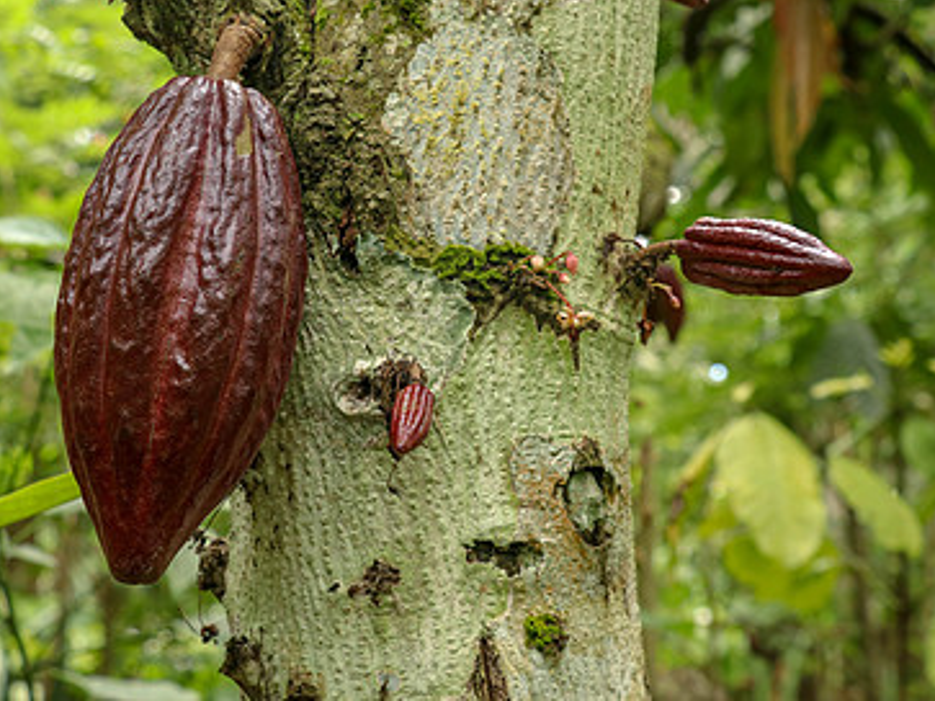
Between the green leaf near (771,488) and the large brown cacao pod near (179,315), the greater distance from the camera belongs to the green leaf.
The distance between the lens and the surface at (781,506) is 1384 millimeters.
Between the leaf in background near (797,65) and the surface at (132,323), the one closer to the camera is the surface at (132,323).
